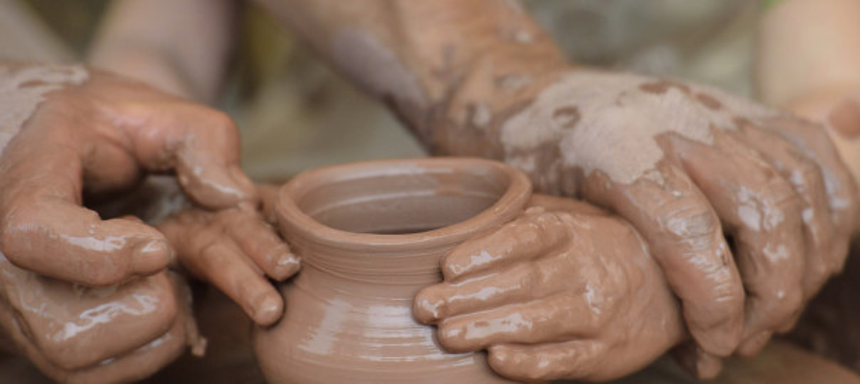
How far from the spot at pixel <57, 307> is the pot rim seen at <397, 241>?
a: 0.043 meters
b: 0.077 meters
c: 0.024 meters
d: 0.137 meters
d

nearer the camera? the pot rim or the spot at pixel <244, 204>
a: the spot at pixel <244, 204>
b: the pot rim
b

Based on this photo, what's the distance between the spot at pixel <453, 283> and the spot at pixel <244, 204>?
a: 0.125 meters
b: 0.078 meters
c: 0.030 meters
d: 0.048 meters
a

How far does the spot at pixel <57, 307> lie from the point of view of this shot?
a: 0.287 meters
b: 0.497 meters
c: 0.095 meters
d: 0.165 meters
b

